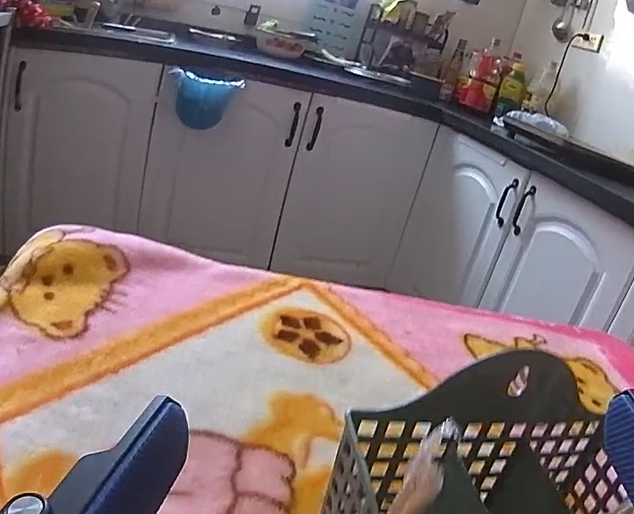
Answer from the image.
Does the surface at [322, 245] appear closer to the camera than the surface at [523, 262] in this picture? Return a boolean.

False

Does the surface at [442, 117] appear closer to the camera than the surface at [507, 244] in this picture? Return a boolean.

False

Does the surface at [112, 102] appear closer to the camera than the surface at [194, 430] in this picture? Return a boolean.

False

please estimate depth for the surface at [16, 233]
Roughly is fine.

About 1.3 meters.

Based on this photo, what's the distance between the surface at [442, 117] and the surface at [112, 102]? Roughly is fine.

About 0.9 meters.

